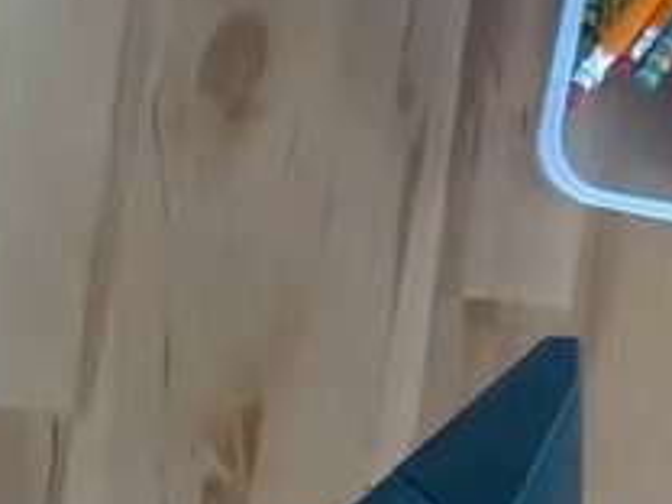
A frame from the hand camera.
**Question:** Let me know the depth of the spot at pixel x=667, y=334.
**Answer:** 32.8 cm

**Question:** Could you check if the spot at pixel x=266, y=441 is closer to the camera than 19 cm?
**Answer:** no

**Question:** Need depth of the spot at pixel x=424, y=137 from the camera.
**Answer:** 32.1 cm

